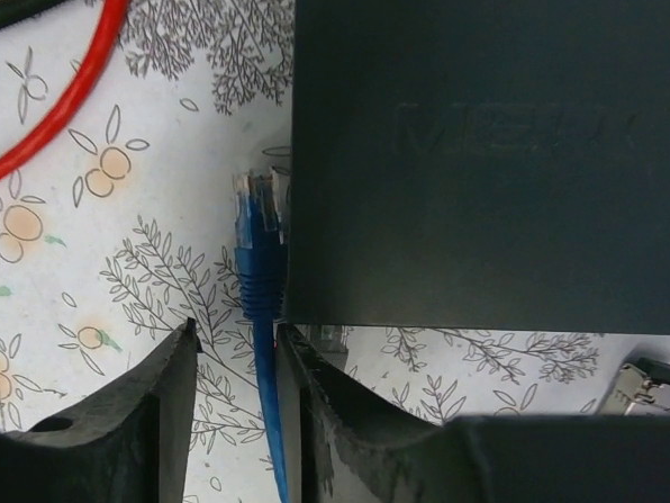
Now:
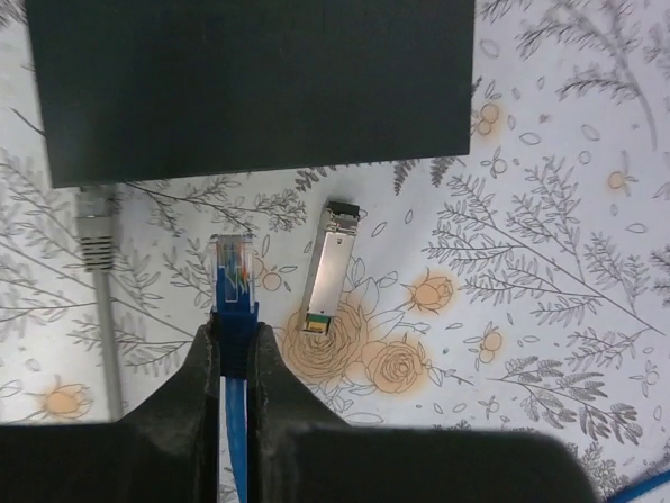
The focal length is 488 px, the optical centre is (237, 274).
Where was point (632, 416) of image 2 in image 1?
out of view
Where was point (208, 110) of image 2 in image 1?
[517, 247]
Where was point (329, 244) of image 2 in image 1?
hidden
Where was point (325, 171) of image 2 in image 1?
hidden
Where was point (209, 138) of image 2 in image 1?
[510, 284]
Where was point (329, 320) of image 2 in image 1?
out of view
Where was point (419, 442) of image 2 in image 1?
on the gripper
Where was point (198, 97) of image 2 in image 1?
[507, 228]
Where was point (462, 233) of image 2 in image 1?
out of view
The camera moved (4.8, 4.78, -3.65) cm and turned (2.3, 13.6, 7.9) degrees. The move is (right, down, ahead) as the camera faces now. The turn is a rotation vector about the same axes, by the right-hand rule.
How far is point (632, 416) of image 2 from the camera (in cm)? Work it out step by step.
In image 1: out of view, so can't triangulate
Estimated depth: about 27.0 cm
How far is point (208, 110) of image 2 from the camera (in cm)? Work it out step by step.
In image 1: (517, 247)
Lens distortion: small
Without the rotation = (517, 247) rotated by (-2.3, -13.6, -7.9) degrees = (375, 241)
Disparity in x = 375 - 208 = 167 px
Pixels from centre = 375 - 237 = 138 px
Depth = (focal length * move right - pixels from centre * move ahead) / disparity = (488 * 4.8 - 138 * (-3.65)) / 167 = (2342.4 - (-503.7)) / 167 = 2846.1 / 167 = 17.0 cm
